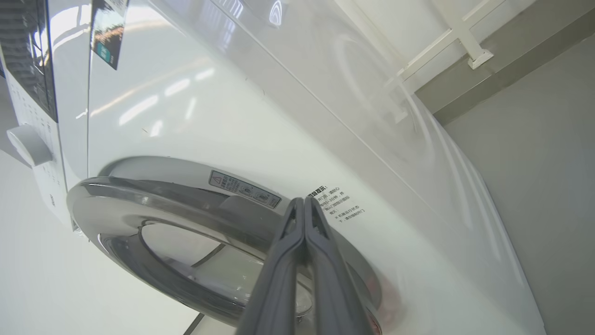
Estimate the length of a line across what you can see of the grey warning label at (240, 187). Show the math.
Physical size ≈ 6.7 cm
Endpoints: (210, 176), (278, 202)
Size in pixels = √((278 - 210)² + (202 - 176)²) = 73 px
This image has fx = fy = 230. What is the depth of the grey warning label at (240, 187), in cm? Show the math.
Depth = focal length · physical size / size in pixels = 230 · 6.7 / 73 = 21.1 cm
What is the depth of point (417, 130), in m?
0.362
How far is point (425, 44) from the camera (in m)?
0.751
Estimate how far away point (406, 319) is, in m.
0.304
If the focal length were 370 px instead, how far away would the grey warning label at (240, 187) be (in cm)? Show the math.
Depth = focal length · physical size / size in pixels = 370 · 6.7 / 73 = 34.0 cm
